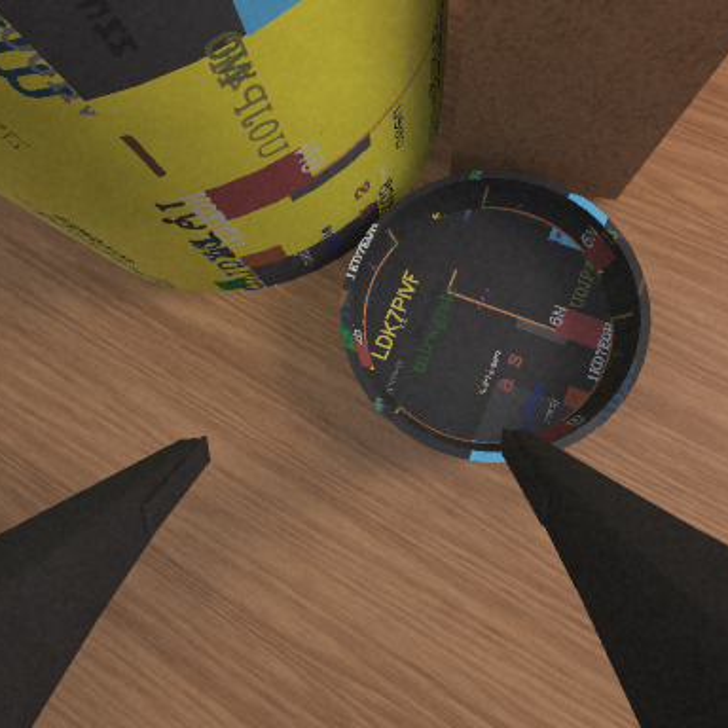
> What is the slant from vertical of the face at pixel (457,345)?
90 deg.
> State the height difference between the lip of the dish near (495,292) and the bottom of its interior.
16mm.
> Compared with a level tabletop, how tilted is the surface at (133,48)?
90 deg.
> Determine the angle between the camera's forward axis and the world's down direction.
13 deg.
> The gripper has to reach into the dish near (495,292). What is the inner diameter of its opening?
107mm.
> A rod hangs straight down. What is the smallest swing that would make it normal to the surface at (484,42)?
90 deg.
